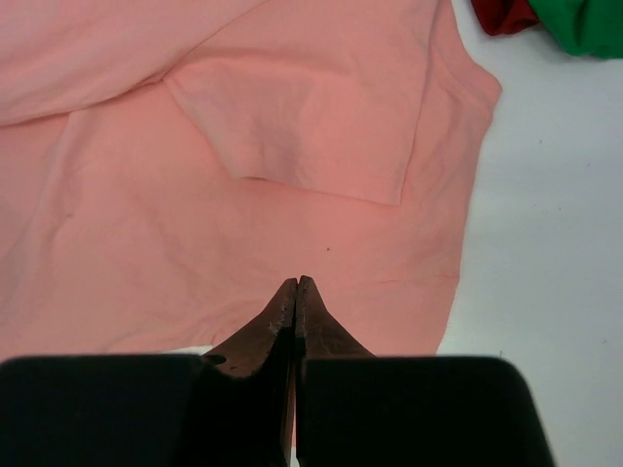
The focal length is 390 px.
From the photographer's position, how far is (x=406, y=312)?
0.314m

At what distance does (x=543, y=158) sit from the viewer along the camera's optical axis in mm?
294

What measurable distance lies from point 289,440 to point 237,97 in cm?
27.0

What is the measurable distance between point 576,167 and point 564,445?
0.236 meters

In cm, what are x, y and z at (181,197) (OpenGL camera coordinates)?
(-10.4, 3.0, -30.4)

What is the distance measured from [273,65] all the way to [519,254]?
0.791 feet

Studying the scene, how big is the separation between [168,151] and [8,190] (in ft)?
0.451

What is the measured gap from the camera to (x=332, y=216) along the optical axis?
30.3cm

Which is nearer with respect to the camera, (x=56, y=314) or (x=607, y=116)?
(x=607, y=116)

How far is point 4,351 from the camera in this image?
33.2 cm

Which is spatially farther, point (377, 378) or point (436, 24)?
point (436, 24)

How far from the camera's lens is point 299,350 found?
0.081 metres

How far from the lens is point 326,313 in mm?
105

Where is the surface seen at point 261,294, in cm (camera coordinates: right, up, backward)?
(-4.3, -4.7, -31.5)

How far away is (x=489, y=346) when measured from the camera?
31.8 centimetres

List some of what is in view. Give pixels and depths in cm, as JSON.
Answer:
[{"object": "pink shirt", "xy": [414, 238], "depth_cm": 30.3}, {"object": "pink cloth", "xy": [146, 243], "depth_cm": 31.1}, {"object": "green t-shirt", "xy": [589, 24], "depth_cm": 25.5}]

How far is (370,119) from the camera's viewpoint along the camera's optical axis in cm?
28.9

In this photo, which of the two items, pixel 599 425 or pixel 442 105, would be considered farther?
pixel 599 425
